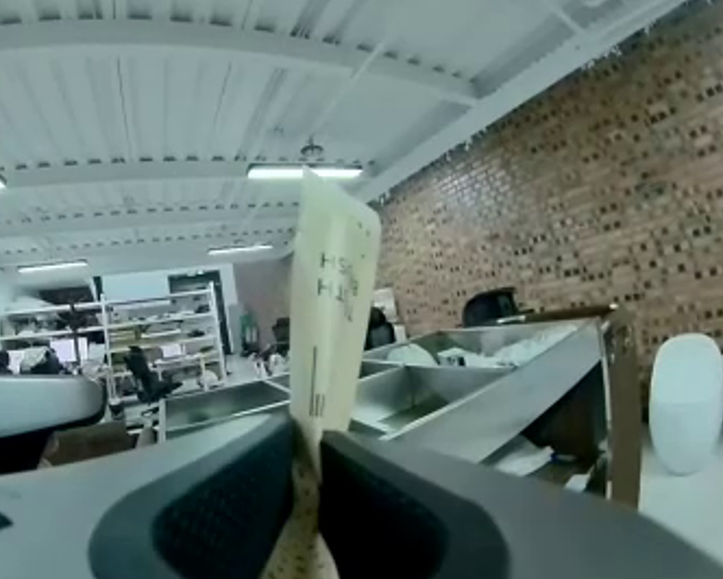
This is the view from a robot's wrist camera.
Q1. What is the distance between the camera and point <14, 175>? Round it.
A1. 183 cm

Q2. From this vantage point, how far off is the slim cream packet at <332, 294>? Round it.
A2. 11 cm

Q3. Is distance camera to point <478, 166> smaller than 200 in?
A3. yes

